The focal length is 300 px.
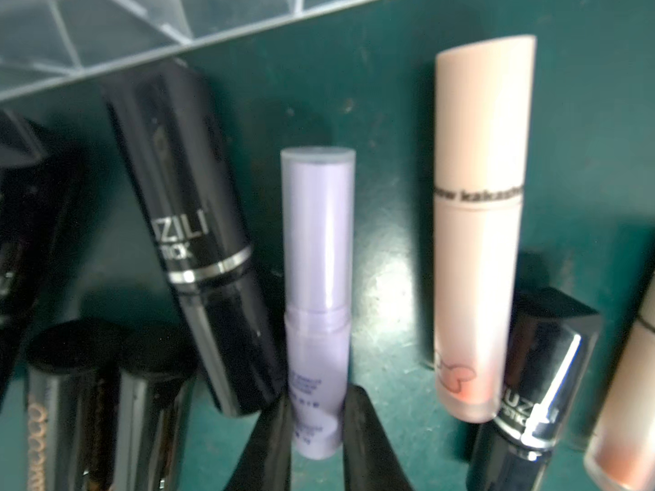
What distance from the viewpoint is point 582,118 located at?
3.12 inches

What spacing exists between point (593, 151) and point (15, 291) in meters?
0.144

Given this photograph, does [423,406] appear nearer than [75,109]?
No

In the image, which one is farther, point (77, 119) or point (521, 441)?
point (521, 441)

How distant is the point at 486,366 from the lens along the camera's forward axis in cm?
8.0

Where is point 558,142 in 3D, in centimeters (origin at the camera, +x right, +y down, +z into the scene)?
(6.1, -2.6, 8.1)

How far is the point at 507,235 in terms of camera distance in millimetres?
69

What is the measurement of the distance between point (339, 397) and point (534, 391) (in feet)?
0.174

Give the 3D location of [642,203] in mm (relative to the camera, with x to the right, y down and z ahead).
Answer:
(91, -12, 91)

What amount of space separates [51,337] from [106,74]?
62 millimetres

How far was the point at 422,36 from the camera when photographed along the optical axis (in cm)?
6.8

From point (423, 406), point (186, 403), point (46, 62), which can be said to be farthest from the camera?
point (423, 406)

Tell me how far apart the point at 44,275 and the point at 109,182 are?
0.081 ft

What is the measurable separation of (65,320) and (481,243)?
4.35 inches

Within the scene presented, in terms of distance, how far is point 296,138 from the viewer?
2.89 inches

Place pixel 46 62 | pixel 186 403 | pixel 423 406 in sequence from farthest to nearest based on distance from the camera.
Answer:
pixel 423 406, pixel 186 403, pixel 46 62

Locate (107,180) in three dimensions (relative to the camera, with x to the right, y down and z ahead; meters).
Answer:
(-0.054, -0.015, 0.072)

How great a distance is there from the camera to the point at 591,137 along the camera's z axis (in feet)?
0.268

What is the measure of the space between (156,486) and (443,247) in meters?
0.098

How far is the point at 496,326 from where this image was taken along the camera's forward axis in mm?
77

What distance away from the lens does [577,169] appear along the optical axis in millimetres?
84

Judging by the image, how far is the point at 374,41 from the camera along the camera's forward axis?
68 millimetres
